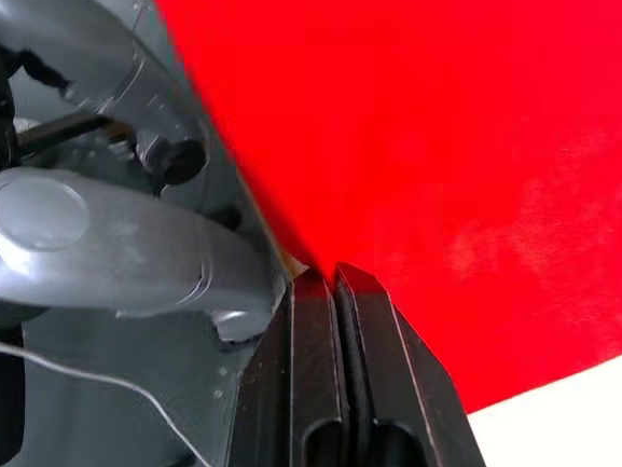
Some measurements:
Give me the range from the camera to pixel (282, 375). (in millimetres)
Maybe 63 mm.

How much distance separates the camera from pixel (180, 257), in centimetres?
Close to 38.1 cm.

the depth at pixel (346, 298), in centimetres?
It's 7.8 cm away.

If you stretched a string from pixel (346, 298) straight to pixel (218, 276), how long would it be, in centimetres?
36.9 cm

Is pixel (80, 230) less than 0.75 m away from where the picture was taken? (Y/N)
Y

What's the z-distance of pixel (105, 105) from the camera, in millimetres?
482 mm from the camera.

